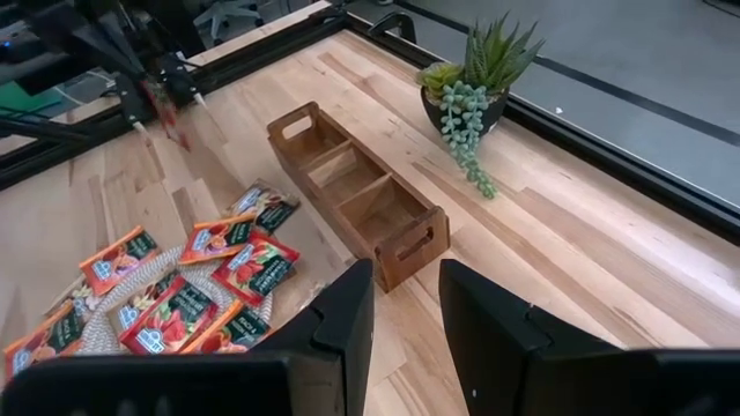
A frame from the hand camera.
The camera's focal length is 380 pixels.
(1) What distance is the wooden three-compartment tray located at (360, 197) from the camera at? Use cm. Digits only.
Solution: 36.5
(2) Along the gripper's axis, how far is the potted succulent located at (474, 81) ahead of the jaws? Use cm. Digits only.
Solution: 32.1
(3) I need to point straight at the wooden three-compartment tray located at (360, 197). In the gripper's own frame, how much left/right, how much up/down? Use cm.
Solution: left by 2.7, down by 6.2
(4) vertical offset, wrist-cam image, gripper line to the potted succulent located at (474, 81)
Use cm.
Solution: up by 4.3
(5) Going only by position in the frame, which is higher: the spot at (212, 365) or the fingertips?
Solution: the fingertips
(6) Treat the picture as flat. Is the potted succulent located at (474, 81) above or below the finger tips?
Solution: above
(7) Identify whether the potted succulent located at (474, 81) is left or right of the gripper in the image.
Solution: right
